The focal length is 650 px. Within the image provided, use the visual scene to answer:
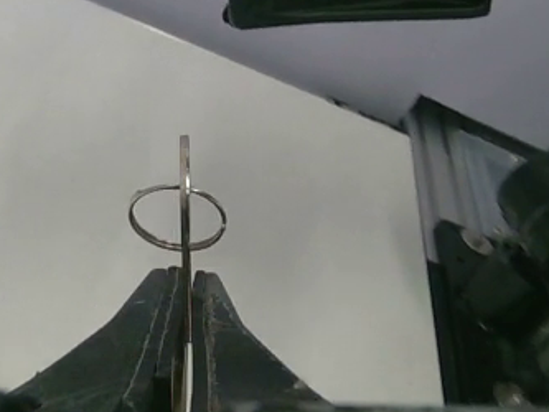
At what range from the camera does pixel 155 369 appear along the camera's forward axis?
87 mm

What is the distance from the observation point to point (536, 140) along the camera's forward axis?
30.14 inches

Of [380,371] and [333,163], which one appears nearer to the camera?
[380,371]

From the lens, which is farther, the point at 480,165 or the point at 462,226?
the point at 480,165

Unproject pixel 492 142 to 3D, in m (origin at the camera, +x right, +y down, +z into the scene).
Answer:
(0.248, -0.073, 0.767)

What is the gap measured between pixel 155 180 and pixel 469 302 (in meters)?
0.254

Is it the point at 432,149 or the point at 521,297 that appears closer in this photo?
the point at 521,297

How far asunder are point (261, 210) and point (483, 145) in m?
0.359

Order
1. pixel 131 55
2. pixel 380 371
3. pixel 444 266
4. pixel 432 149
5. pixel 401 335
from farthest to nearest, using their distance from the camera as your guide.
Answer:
pixel 432 149 → pixel 131 55 → pixel 444 266 → pixel 401 335 → pixel 380 371

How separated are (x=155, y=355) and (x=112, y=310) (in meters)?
0.297

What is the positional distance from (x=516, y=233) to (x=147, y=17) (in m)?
0.454

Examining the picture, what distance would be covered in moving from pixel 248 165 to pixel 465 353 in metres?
0.220

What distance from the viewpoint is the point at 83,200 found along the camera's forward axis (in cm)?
42.9

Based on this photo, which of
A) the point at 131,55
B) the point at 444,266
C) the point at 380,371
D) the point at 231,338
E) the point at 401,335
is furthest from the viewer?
the point at 131,55

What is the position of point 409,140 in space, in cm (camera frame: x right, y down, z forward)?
(14.0, -6.8, 69.2)

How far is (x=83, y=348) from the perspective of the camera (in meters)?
0.094

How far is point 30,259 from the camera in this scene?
0.375 meters

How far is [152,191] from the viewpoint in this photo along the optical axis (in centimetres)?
46.1

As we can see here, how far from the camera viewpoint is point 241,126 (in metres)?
0.577

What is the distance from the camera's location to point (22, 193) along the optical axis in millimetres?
410

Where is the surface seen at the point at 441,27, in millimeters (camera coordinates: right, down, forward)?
(171, -185, 688)

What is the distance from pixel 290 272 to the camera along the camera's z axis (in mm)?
466

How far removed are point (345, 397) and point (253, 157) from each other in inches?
8.87
